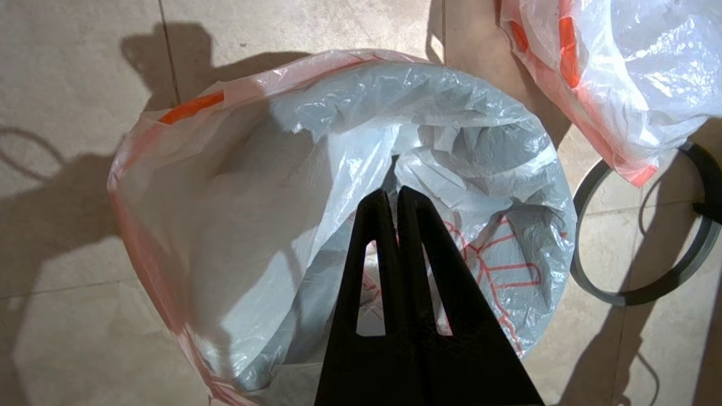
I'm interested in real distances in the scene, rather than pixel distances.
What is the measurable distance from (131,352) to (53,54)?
35.8 centimetres

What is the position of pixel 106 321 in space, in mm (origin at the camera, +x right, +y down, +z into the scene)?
(-315, 146, 530)

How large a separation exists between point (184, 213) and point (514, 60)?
455 millimetres

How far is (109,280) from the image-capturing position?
51.9 centimetres

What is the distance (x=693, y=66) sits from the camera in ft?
1.051

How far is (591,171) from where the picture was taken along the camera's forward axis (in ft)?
2.055

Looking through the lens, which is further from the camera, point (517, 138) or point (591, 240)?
point (591, 240)

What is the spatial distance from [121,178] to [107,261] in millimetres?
341

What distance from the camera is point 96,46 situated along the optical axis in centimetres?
45.8

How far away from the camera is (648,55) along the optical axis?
0.317 meters

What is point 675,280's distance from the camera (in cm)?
71.1

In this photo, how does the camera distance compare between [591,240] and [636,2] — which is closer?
[636,2]

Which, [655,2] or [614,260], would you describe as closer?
[655,2]

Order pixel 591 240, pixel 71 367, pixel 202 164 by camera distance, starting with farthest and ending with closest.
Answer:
pixel 591 240 > pixel 71 367 > pixel 202 164

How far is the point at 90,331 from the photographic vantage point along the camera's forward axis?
53.0 centimetres

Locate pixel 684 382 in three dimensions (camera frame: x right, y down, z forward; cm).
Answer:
(58.4, 32.5, 78.8)

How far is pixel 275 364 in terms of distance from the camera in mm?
301

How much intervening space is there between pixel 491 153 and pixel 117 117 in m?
0.402

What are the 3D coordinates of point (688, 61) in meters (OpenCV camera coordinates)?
(0.232, -0.100, 0.319)

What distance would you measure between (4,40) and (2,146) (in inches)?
4.23

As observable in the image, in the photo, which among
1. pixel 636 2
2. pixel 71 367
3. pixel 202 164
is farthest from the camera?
pixel 71 367

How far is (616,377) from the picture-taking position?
747 mm

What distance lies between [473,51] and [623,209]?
34.2cm
